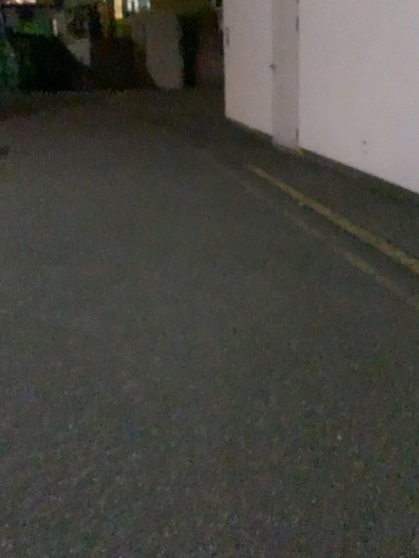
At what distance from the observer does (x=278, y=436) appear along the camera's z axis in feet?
8.51

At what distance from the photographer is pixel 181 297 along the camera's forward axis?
3.95 m

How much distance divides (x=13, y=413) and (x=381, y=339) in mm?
1759

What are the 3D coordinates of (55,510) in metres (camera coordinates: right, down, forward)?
(-0.48, 0.72, 2.19)

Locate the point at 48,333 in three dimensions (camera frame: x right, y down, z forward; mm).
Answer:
(-812, 274, 3501)

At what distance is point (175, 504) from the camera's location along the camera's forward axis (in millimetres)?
2221

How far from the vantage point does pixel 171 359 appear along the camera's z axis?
3.21m

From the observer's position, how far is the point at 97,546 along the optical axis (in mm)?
2044

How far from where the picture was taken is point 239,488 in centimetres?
230

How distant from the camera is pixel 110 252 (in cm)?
473

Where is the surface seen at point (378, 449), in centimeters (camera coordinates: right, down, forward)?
(60, 60, 252)

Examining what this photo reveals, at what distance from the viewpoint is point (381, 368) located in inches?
123

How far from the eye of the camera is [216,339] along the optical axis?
3.41 meters
